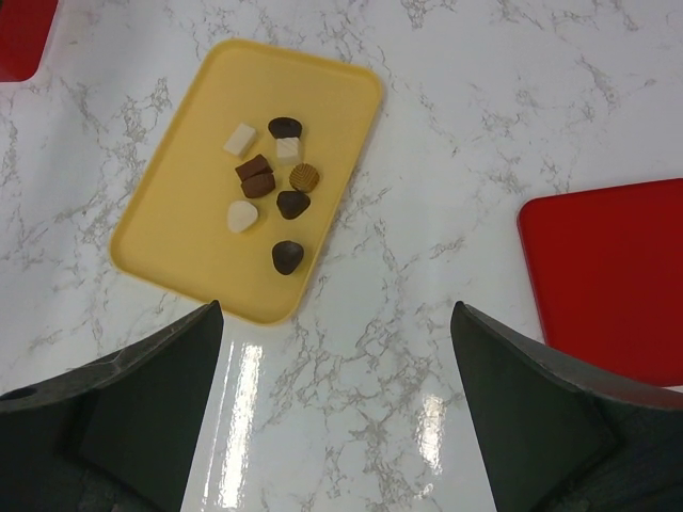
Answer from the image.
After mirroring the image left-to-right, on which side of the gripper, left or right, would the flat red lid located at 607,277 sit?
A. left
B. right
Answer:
A
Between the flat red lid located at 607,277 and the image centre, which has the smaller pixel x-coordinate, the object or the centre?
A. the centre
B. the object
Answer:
A
